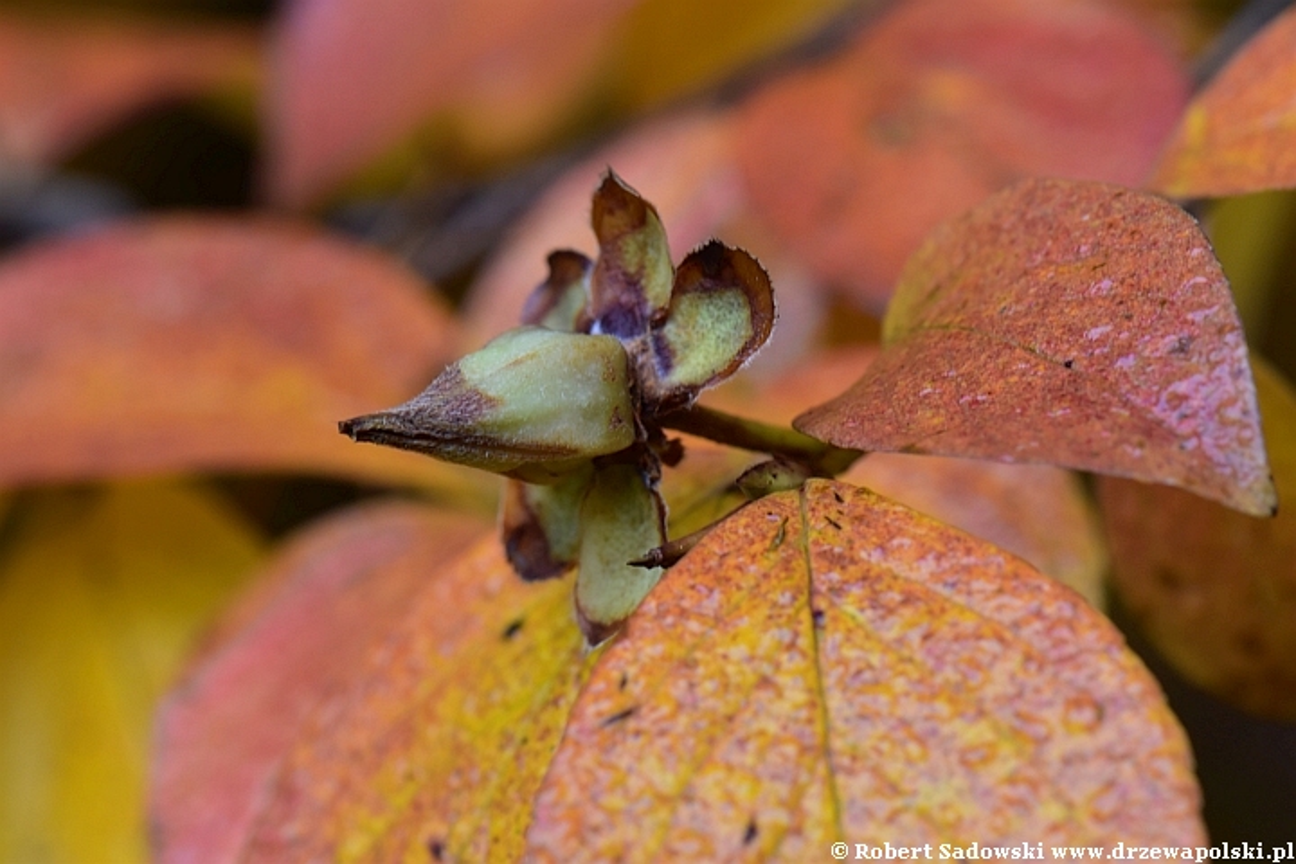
- How big is the green seed capsule located at (519,407) along its longest side? Use centimetres. Leave out the unit.
= 1.8
- What gripper opening do I need for the green stem? Use centimetres. Leave out the unit.
= 0.2
- Let's figure out how wide the green seed capsule located at (519,407) is. Use centimetres. Leave out the unit.
= 0.9
